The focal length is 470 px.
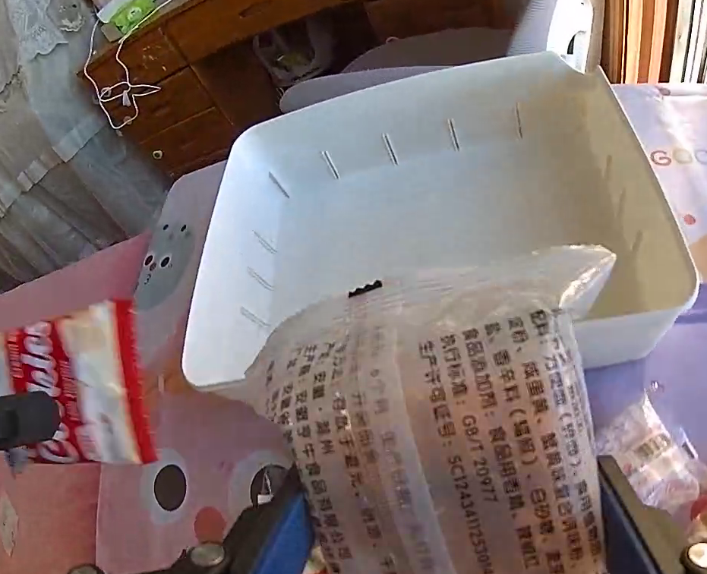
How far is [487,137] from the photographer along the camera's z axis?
0.391 metres

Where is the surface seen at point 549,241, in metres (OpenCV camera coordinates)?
(0.143, -0.036, 0.322)

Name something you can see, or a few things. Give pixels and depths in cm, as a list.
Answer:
- tray [439, 212]: 37.7 cm

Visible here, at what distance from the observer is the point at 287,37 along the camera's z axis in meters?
1.400

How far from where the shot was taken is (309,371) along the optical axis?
0.110 m

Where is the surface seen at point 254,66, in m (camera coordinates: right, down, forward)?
(-0.351, -0.717, 1.382)

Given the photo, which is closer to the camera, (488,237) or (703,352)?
(703,352)

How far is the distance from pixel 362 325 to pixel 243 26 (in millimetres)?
1132

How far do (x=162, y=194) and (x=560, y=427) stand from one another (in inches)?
66.15

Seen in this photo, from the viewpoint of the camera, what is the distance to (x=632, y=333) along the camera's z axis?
20.8 cm

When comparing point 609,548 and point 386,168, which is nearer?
point 609,548

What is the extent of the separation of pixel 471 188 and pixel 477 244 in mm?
59

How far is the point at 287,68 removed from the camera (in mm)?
1416

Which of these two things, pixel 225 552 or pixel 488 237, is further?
pixel 488 237

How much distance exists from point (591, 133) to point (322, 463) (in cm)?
35.0

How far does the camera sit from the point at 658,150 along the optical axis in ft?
1.078

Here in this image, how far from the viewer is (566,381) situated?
0.087 metres

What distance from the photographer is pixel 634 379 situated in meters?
0.251
